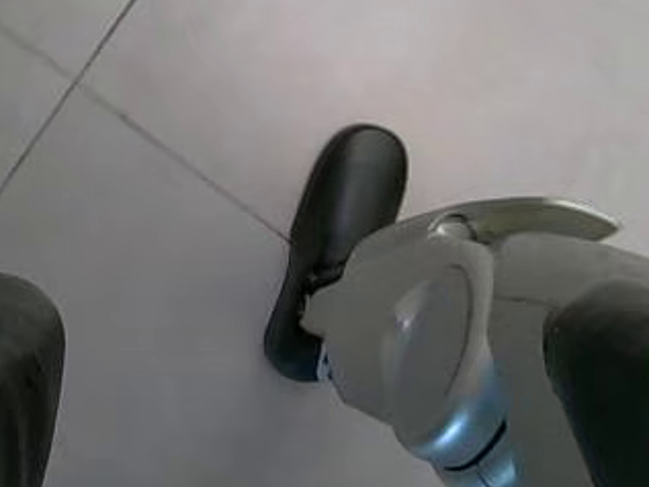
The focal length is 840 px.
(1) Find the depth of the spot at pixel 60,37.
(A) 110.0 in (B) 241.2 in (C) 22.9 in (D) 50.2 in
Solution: C
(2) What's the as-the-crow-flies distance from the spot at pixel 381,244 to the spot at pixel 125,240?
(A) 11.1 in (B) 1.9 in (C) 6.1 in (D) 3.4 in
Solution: A
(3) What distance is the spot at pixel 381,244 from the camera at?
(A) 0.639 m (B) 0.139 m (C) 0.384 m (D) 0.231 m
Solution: C
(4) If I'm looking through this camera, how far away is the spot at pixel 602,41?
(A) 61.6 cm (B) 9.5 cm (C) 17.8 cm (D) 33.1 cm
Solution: A
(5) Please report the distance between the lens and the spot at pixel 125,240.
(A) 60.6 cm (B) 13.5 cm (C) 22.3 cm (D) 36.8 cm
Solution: A
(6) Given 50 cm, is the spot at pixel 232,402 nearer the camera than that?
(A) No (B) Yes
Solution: A
